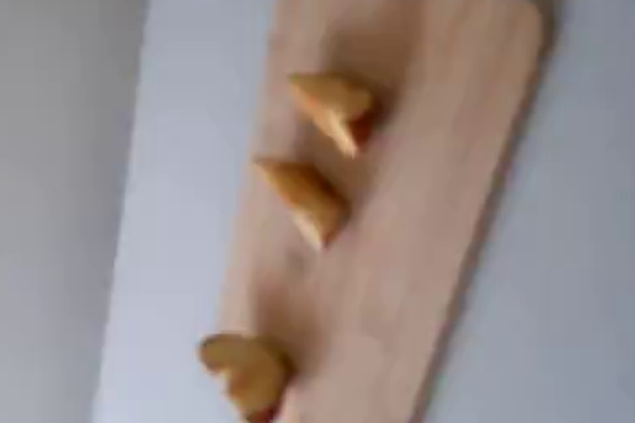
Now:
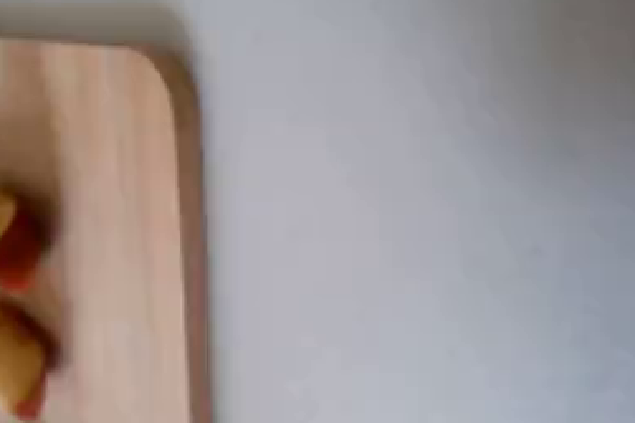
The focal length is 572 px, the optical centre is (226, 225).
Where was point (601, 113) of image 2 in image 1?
out of view
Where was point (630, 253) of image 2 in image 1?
out of view
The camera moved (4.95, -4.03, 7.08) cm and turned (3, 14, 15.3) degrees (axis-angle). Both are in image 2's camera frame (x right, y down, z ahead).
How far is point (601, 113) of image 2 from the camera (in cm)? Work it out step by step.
In image 1: out of view, so can't triangulate
Estimated depth ≈ 9.2 cm
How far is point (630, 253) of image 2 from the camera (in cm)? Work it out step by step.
In image 1: out of view, so can't triangulate
Estimated depth ≈ 9.5 cm
